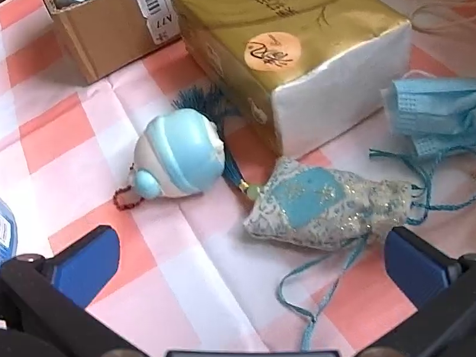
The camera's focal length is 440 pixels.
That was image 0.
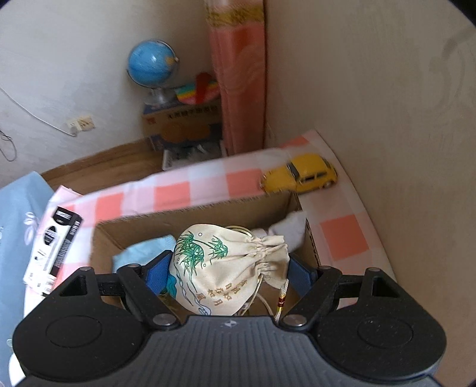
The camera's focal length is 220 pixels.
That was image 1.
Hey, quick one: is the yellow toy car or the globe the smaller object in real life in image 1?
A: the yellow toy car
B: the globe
A
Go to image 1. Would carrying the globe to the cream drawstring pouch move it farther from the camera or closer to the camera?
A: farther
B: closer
B
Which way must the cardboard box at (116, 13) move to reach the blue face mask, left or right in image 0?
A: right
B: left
A
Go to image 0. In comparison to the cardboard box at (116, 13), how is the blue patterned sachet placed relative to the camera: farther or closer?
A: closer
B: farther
A
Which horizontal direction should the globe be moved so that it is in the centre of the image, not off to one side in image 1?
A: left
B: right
B
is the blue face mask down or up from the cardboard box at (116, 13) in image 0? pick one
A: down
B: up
A
